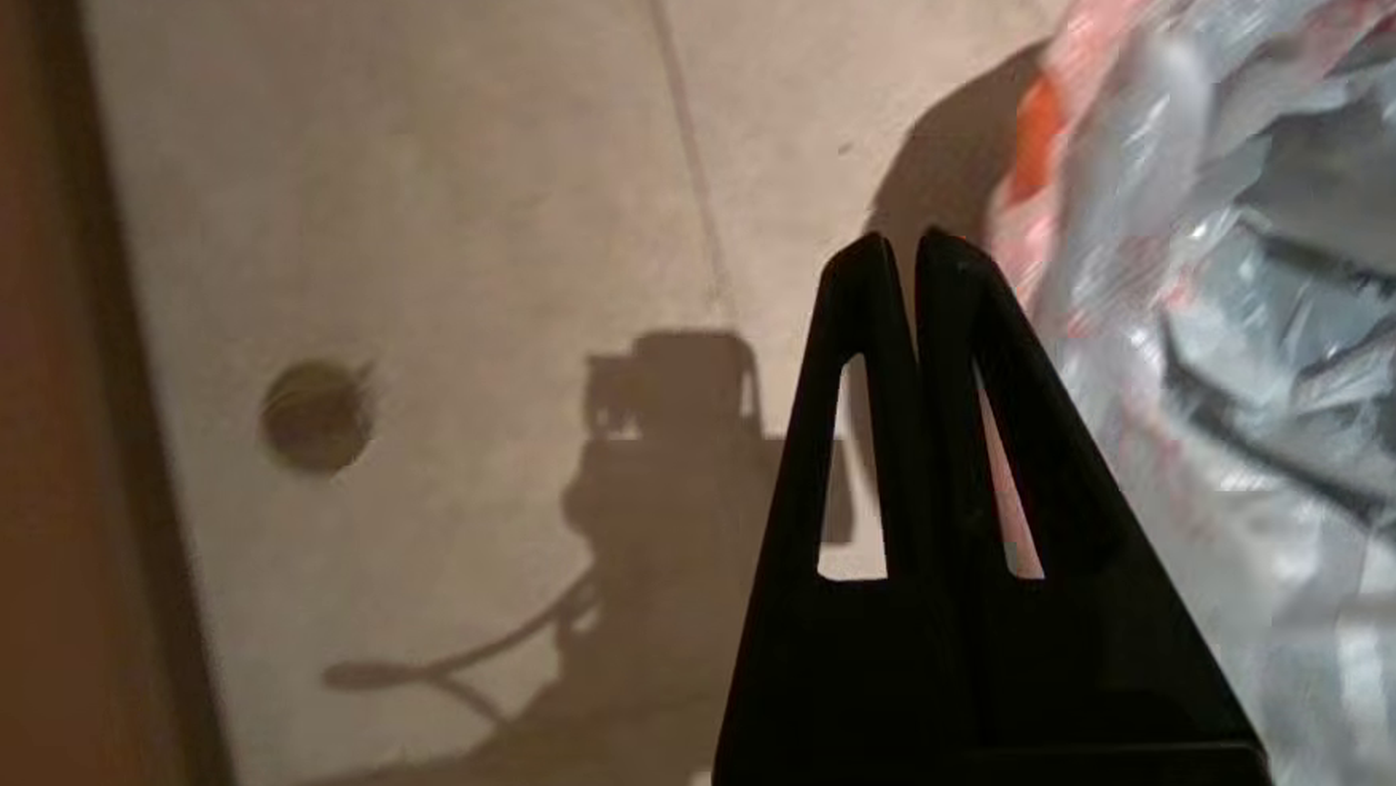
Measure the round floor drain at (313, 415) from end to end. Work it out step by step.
True size ≈ 6.1 cm
Edges: (264, 403), (370, 430)
Size in the image = √((370 − 264)² + (430 − 403)²) = 109 px
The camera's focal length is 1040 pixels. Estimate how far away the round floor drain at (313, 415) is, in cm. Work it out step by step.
Distance from the camera = focal length × true size / size in the image = 1040 × 6.1 / 109 = 58.2 cm
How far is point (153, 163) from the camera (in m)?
0.571
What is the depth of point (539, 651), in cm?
55.4
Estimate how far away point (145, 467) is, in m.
0.554
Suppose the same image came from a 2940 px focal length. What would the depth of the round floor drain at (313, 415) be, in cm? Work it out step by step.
Distance from the camera = focal length × true size / size in the image = 2940 × 6.1 / 109 = 164.5 cm
